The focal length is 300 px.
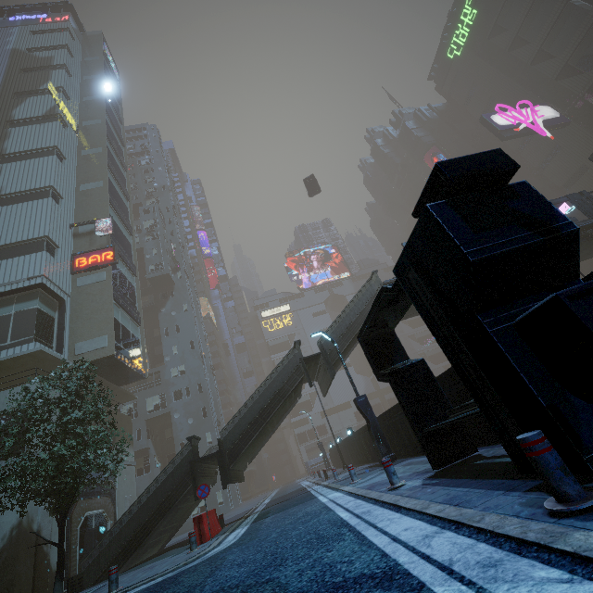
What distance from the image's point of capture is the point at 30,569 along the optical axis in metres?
13.4

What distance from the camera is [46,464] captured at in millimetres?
10891

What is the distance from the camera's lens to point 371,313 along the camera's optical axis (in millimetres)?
7727

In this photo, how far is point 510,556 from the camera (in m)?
2.28

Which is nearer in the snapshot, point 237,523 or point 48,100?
point 237,523

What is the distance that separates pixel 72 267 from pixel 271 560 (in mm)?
27430

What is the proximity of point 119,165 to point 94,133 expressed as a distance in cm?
437

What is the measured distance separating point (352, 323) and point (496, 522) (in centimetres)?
1573

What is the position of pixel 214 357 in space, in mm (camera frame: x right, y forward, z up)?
(-18754, 67812, -13880)

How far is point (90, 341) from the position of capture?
2123 centimetres

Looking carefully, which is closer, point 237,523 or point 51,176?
point 237,523

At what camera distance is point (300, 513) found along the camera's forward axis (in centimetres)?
890

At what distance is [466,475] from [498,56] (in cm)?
8246

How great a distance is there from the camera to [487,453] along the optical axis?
6.46 m

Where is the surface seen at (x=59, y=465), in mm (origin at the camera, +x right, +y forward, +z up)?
(-8814, 11039, -6296)

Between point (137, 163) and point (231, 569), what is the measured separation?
69479mm

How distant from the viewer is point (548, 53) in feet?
168

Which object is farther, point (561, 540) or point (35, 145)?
point (35, 145)

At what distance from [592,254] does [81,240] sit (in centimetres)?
4521

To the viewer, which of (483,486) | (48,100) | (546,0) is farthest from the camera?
(546,0)

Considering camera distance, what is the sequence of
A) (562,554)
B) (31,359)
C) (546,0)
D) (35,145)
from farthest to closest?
(546,0), (35,145), (31,359), (562,554)

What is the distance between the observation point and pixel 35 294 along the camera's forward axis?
2045 centimetres

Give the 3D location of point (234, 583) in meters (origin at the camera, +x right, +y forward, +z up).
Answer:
(-0.92, 4.44, -4.30)
